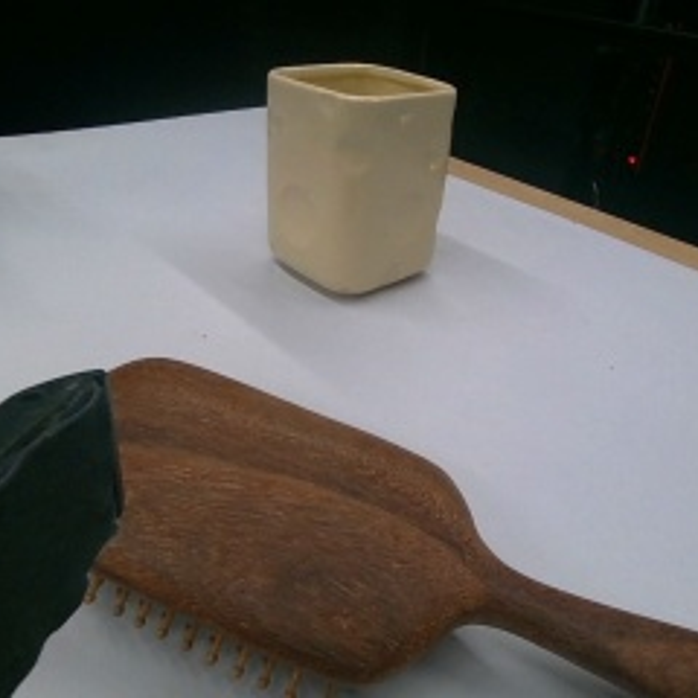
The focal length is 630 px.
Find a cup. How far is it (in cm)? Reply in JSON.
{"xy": [362, 117], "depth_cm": 29.8}
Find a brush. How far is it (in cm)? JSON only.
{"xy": [298, 539], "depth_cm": 16.2}
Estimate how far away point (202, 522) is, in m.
0.162
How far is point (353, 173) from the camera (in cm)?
31.1
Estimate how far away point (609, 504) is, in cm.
23.7
